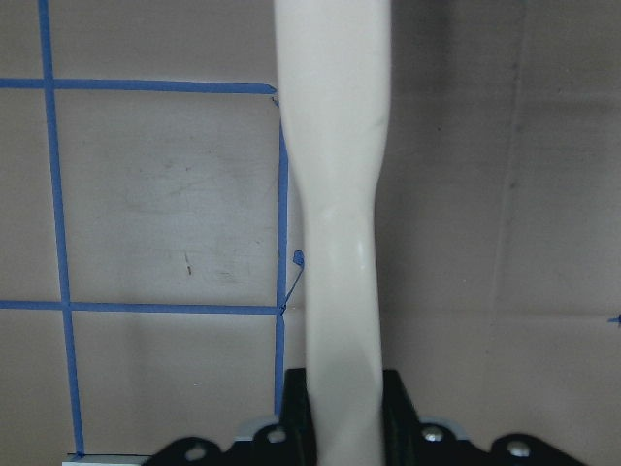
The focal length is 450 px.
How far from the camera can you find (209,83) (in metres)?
0.462

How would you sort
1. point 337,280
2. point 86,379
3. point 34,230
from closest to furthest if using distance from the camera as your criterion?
point 337,280, point 34,230, point 86,379

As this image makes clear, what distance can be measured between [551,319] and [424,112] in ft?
0.915

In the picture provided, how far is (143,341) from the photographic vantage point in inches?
20.40

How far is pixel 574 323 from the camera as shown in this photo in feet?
1.695

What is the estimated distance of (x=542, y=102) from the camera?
1.532 ft

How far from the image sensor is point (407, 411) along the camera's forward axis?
128mm

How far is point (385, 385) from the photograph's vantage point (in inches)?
5.72

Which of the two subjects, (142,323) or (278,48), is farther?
(142,323)

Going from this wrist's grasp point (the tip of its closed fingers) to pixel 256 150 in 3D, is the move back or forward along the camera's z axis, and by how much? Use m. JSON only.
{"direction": "forward", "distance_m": 0.315}

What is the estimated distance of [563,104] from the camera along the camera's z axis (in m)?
0.468

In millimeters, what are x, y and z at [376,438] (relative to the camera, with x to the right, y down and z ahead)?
(21, 65, 144)

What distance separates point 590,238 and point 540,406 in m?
0.209

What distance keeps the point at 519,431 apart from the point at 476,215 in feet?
0.903

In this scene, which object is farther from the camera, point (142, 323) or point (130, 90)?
point (142, 323)

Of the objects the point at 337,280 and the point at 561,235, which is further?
the point at 561,235

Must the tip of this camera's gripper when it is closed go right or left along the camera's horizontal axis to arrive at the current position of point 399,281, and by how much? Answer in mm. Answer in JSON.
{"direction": "right", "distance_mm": 84}

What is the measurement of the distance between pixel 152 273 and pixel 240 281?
0.097m

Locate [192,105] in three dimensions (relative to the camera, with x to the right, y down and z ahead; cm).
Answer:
(-12.5, -13.4, 46.6)

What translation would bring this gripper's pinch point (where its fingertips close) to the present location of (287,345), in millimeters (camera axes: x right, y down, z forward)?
(-42, 70, 360)

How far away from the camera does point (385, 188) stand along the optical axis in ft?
1.589

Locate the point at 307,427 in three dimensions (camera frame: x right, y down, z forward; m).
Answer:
(-0.002, 0.055, 0.129)

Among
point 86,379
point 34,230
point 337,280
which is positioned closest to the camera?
point 337,280

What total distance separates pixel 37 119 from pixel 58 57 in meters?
0.068

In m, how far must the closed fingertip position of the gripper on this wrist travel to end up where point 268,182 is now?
0.347

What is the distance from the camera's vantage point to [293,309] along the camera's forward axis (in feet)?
1.678

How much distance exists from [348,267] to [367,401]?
43 millimetres
